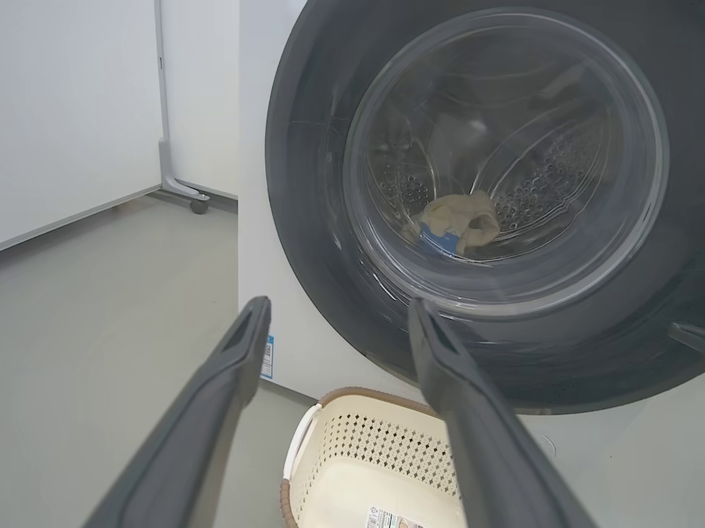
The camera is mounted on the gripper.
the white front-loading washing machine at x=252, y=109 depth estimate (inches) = 16.4
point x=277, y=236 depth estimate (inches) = 19.5
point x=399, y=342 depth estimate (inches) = 18.2
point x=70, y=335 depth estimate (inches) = 27.9
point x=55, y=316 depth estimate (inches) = 29.4
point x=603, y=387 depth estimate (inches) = 13.9
